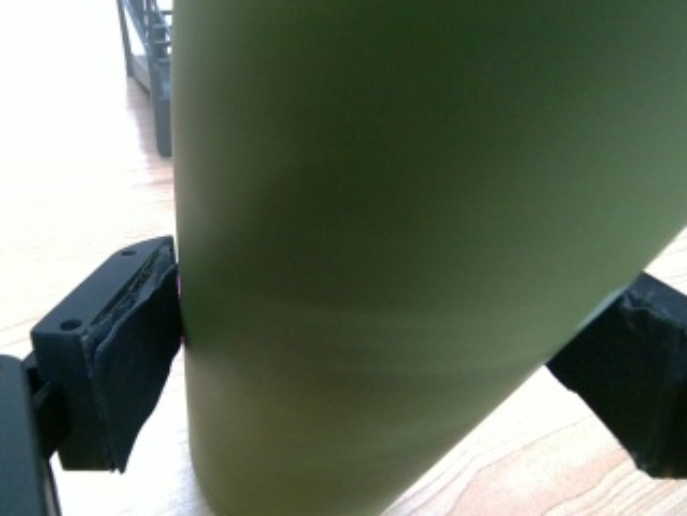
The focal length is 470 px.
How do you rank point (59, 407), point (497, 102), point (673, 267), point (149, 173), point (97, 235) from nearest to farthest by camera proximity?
point (497, 102), point (59, 407), point (97, 235), point (149, 173), point (673, 267)

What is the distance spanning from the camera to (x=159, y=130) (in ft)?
0.81

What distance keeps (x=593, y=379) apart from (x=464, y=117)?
6.6 centimetres

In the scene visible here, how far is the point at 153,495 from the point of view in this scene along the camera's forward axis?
0.491 ft

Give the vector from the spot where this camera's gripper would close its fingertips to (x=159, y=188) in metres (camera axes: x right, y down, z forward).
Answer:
(-0.100, -0.039, 0.130)

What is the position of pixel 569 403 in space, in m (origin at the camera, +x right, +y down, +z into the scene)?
(0.097, 0.063, 0.208)

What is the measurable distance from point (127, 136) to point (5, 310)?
0.13 metres

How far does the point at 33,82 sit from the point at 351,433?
315 millimetres

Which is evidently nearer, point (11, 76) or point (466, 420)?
point (466, 420)

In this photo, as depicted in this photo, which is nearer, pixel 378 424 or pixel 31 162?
pixel 378 424

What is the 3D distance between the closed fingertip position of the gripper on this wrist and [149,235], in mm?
145

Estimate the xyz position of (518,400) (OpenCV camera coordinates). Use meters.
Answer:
(0.074, 0.061, 0.204)

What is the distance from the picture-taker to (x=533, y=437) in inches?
7.62

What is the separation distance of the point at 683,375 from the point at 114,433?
3.40 inches

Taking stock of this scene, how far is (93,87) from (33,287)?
161 mm

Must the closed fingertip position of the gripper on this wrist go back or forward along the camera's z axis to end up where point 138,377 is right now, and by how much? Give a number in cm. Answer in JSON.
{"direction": "back", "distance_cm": 3.6}

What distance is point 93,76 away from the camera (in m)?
0.30

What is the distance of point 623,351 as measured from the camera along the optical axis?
0.08 meters

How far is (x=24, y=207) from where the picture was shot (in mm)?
214

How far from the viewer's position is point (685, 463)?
0.08 metres

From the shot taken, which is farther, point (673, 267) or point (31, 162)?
point (673, 267)

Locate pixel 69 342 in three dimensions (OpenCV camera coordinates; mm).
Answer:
(-39, 12, 63)

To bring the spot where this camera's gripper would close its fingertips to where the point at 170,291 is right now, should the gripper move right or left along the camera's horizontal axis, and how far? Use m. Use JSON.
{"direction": "left", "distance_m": 0.034}

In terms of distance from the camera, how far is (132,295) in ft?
0.25

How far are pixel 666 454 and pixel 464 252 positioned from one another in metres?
0.06

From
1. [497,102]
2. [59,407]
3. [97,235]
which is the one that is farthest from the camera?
[97,235]

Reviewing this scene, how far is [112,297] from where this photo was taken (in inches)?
2.87
